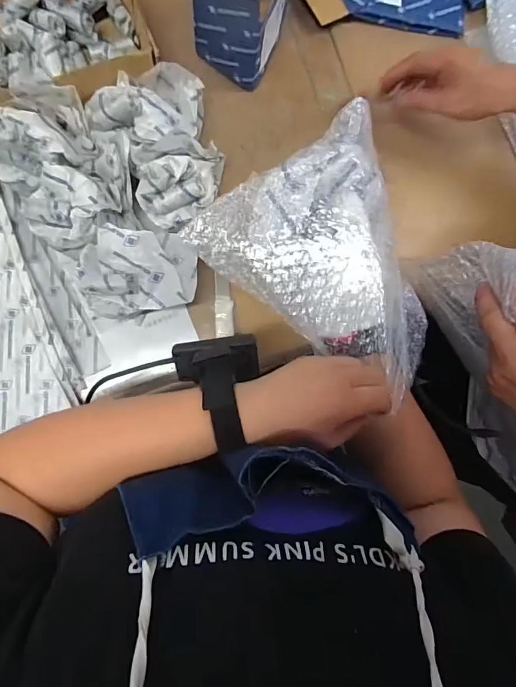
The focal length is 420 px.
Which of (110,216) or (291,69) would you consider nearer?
(110,216)

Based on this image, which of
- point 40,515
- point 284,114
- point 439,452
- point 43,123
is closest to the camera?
point 40,515

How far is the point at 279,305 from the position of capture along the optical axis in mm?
344

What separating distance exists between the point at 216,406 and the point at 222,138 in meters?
0.405

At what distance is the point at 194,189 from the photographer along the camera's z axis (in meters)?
0.466

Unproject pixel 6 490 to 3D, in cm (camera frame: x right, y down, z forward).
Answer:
(-17.1, 10.0, 28.4)

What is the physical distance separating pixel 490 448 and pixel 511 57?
1.774ft

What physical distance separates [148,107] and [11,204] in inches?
8.10

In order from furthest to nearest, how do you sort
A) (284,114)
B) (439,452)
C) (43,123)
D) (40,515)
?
(284,114)
(43,123)
(439,452)
(40,515)

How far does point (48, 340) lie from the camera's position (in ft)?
1.643

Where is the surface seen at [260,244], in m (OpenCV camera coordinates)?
(0.002, -0.080, 0.337)

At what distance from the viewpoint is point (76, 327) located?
1.697 feet

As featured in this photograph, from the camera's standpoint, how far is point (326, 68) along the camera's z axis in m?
0.579

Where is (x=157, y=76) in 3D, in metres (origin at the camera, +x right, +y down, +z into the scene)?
(-0.120, -0.318, 0.502)

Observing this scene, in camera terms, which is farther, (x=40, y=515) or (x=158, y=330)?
(x=158, y=330)

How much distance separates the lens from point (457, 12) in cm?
59.5

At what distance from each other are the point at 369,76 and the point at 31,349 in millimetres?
572

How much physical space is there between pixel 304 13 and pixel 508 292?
0.478 m

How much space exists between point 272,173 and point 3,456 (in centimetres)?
29.9

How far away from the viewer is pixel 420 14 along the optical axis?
1.919 feet

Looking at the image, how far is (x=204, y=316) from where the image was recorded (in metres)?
0.537

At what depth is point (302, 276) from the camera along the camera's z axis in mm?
339

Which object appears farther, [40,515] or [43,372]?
[43,372]
